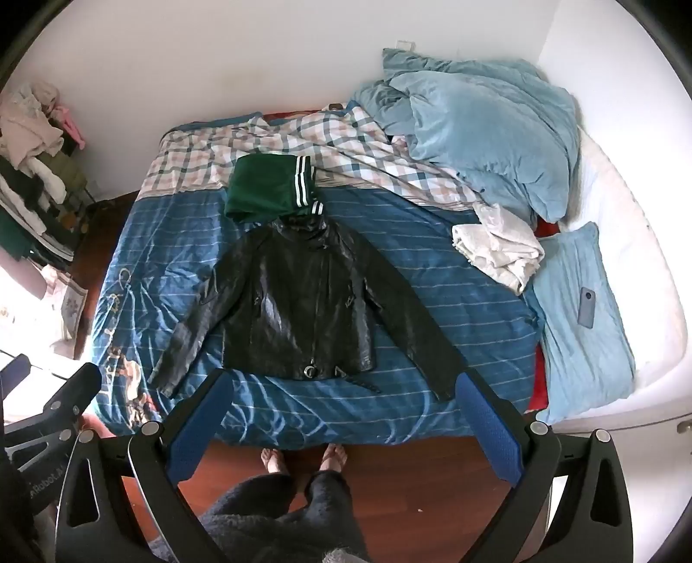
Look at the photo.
- From this vantage point, how far off is the spot at <296, 474>, in mm? Roughly is fine.
- 953 millimetres.
- I'd like the distance from the camera to the spot at <533, 154>. (Unit: mm) Roughly is fine.
- 700 millimetres.
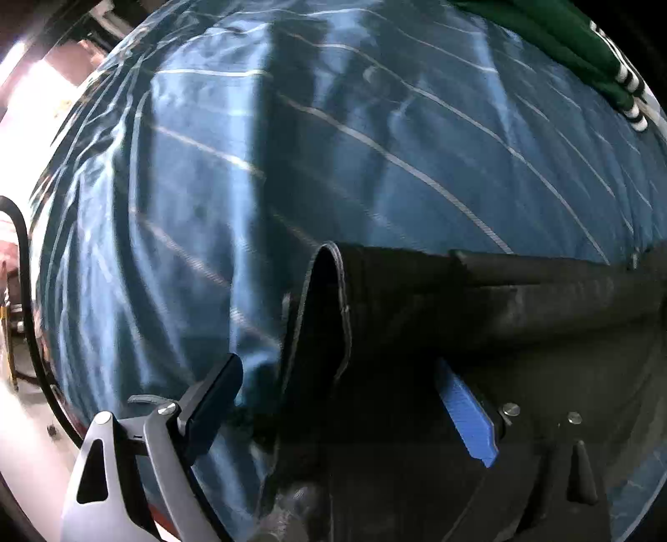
- From this vantage point, how far off is the spot at <401, 317>, in mm? Roughly is fine.
- 94 millimetres.
- I'd like the distance from the camera to the spot at <309, 317>. (Unit: mm) Roughly is fine.
- 97 millimetres.
